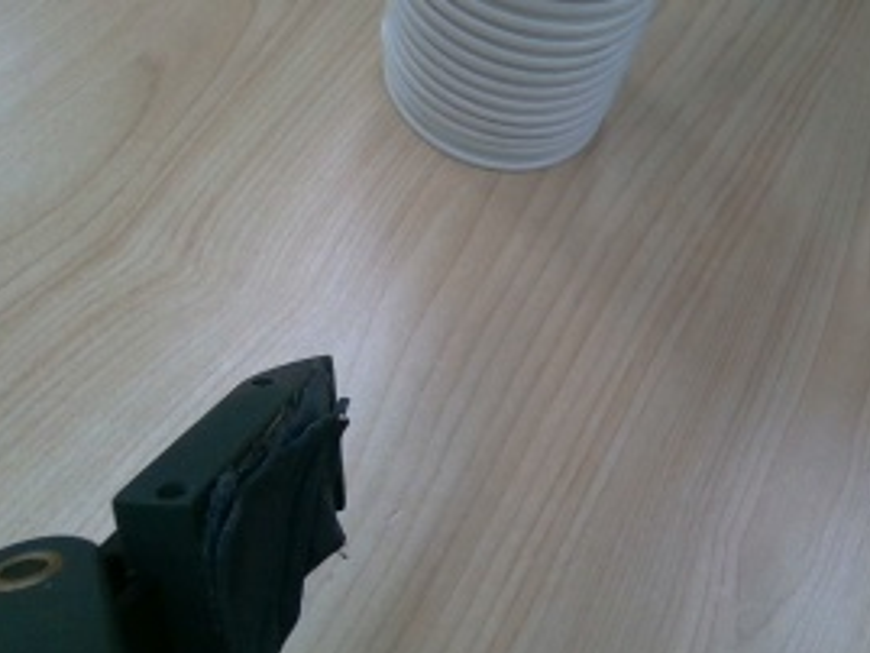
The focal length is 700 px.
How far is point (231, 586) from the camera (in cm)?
6.7
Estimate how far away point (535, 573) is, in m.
0.175
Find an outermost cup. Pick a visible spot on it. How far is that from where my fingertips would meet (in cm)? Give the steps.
Where the fingertips would meet: at (603, 428), depth ~ 11.2 cm
Outermost cup: at (502, 69), depth ~ 17.7 cm
Forward = object depth - fingertip depth = 17.7 - 11.2 = 6.5 cm
Right of the fingertips ~ -1.9 cm
Down from the fingertips ~ -8.7 cm
Total distance = sqrt(forward**2 + right**2 + down**2) = sqrt(6.5**2 + (-1.9)**2 + (-8.7)**2) = 11.0 cm
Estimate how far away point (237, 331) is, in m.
0.180
